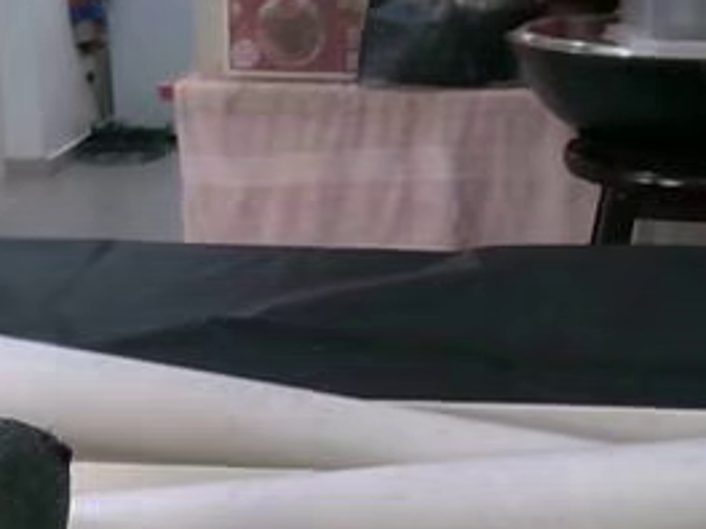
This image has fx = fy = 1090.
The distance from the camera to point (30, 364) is 326 mm.
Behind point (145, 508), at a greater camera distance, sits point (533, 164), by 910 mm.
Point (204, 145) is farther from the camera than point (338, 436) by 950 mm.
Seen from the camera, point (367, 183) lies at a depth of 1234 mm.
